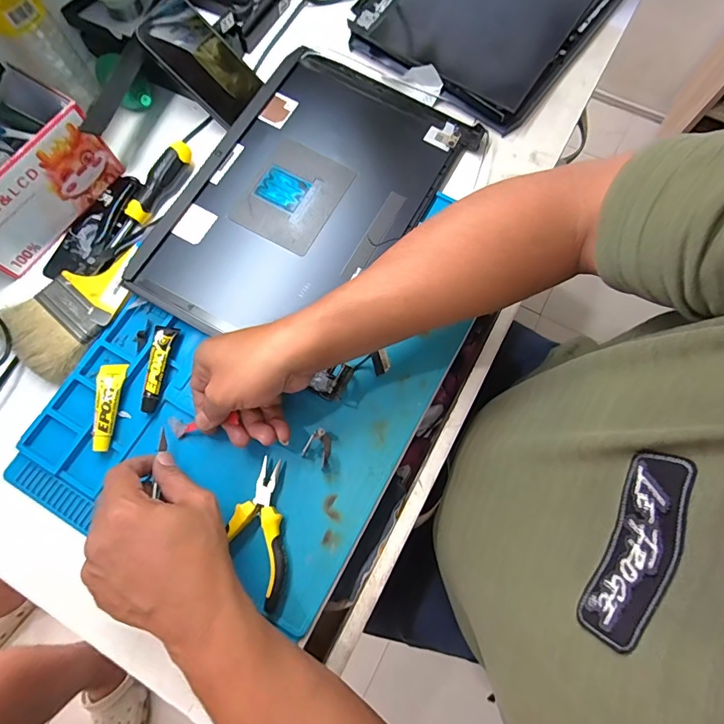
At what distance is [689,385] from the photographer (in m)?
0.220

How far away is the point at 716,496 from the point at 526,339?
0.454 metres

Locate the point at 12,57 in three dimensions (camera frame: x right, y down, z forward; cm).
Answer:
(-36.8, -32.0, 44.3)

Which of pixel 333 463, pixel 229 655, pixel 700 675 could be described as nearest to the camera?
pixel 700 675

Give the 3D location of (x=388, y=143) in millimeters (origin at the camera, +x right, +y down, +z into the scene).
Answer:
(31, -256, 493)

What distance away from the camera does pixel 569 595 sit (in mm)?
231

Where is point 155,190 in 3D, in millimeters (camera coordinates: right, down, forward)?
(-232, -193, 472)

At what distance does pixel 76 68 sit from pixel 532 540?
0.674 m

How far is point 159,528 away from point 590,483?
0.283 metres

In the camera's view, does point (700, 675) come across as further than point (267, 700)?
No

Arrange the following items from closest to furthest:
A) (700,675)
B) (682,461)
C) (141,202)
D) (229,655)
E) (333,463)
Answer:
(700,675) → (682,461) → (229,655) → (333,463) → (141,202)

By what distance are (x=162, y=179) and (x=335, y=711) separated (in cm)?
53.0

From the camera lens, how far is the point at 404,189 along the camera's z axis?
0.477m

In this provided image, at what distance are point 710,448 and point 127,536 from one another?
34.0cm

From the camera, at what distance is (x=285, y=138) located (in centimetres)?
49.0

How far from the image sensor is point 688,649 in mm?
171

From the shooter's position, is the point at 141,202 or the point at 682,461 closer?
the point at 682,461

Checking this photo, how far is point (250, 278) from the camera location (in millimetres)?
444

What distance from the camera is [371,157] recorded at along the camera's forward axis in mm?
482

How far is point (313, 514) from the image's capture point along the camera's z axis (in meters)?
0.384

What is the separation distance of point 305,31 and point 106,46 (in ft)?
0.837

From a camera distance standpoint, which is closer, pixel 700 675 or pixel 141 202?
pixel 700 675

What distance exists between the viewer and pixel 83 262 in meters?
0.458
